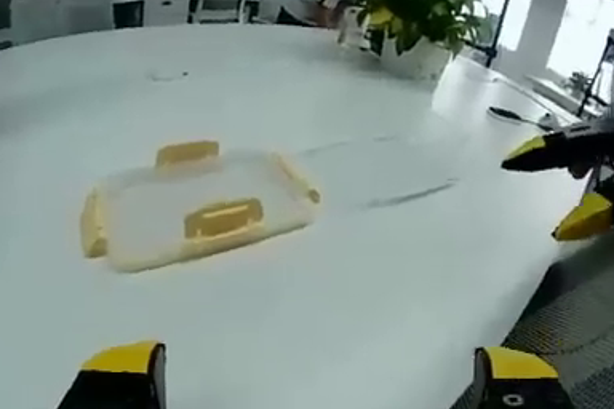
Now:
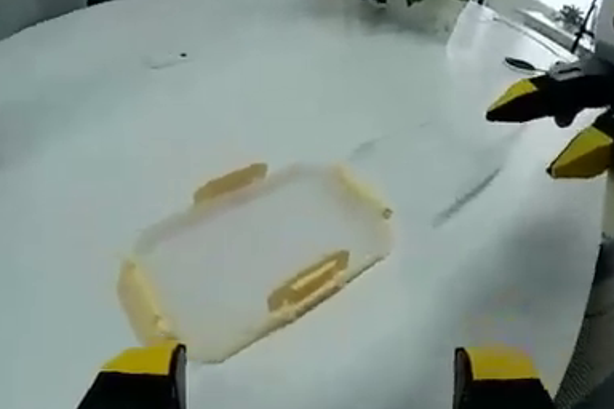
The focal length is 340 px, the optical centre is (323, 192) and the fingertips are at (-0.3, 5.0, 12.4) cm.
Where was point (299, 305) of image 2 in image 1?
[214, 240]
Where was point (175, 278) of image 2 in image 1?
[124, 210]
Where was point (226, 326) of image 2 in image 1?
[149, 247]
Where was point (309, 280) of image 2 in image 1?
[220, 215]
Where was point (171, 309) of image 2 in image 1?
[113, 229]
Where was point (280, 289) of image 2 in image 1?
[192, 216]
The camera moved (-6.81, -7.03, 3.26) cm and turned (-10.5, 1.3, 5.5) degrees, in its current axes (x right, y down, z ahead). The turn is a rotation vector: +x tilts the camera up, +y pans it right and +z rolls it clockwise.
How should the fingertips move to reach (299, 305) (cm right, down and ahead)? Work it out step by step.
In image 1: (214, 240)
Lens distortion: small
With the camera's turn undone = (214, 240) rotated by (10.5, -1.3, -5.5) degrees = (209, 188)
Disparity in y = 188 - 305 = -117 px
Pixels from centre = 188 - 192 = -4 px
Depth = (focal length · move down - pixels from centre · move ahead) / disparity = (340 · (-7.03) - (-4) · 3.26) / (-117) = (-2390.2 - (-13.04)) / (-117) = -2377.16 / (-117) = 20.3 cm
Right of the camera ≈ -1.5 cm
Down from the camera ≈ 7.1 cm
Offset = (right, down, depth) - fingertips = (-1.5, 7.1, 20.3) - (-0.3, 5.0, 12.4) = (-1.2, 2.1, 7.9) cm
If I closed now, would that point be between the fingertips? no
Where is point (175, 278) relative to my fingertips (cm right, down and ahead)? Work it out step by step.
In image 1: (124, 210)
Lens distortion: significant, but it mostly cancels in the depth
With the camera's turn undone = (124, 210) rotated by (10.5, -1.3, -5.5) degrees = (113, 167)
Disparity in y = 167 - 278 = -111 px
Pixels from centre = 167 - 192 = -25 px
Depth = (focal length · move down - pixels from centre · move ahead) / disparity = (340 · (-7.03) - (-25) · 3.26) / (-111) = (-2390.2 - (-81.5)) / (-111) = -2308.7 / (-111) = 20.8 cm
Right of the camera ≈ -9.9 cm
Down from the camera ≈ 5.8 cm
Offset = (right, down, depth) - fingertips = (-9.9, 5.8, 20.8) - (-0.3, 5.0, 12.4) = (-9.6, 0.8, 8.4) cm
If I closed now, would that point be between the fingertips? no
